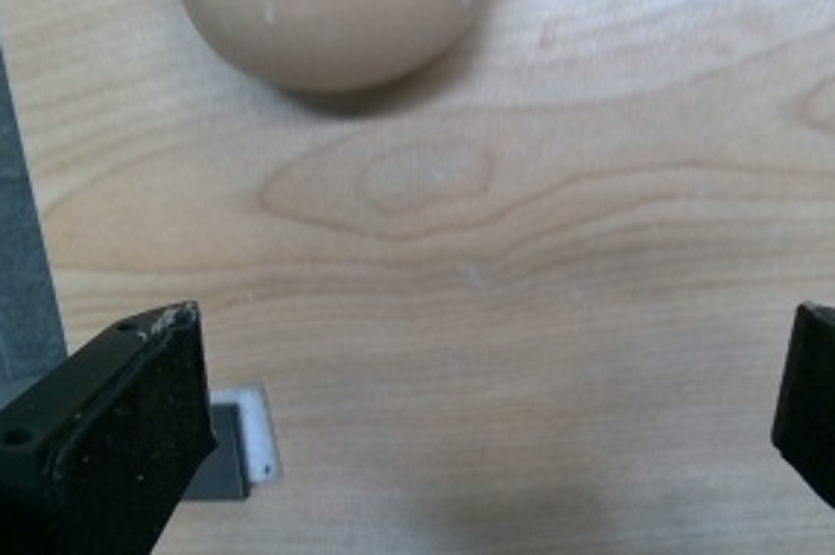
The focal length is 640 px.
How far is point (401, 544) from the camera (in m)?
0.133
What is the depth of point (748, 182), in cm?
11.1
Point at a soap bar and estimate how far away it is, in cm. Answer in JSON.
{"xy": [319, 30], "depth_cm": 9.3}
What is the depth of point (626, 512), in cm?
12.5
